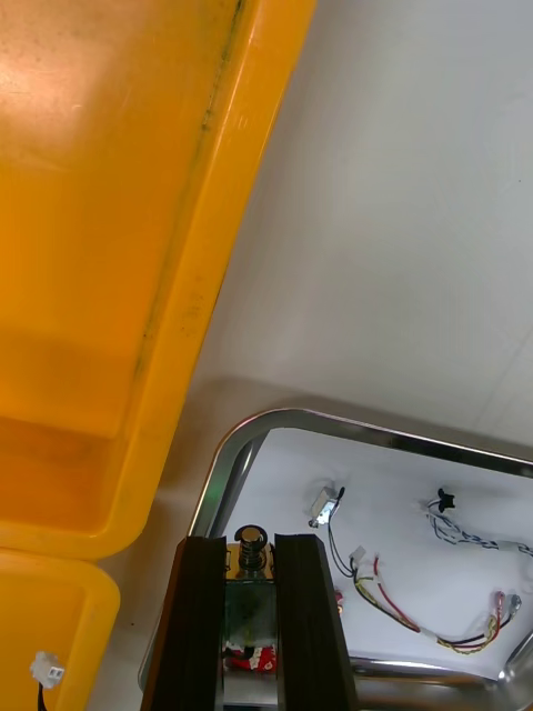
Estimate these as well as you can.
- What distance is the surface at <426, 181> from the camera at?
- Estimated at 219mm.
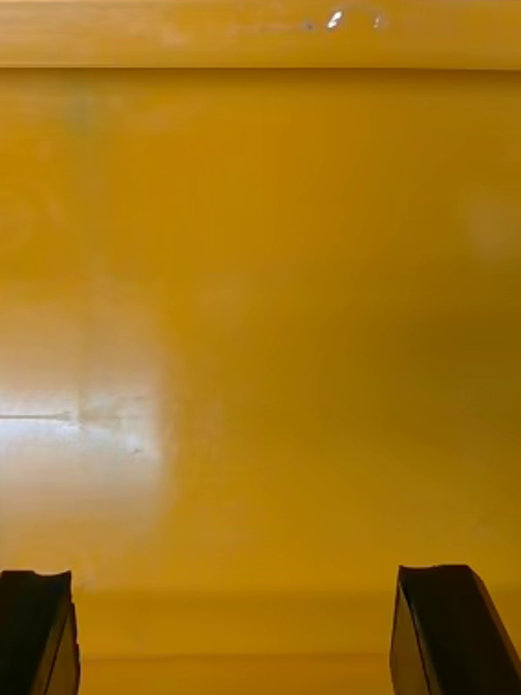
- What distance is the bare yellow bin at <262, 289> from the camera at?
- Estimated at 244mm.
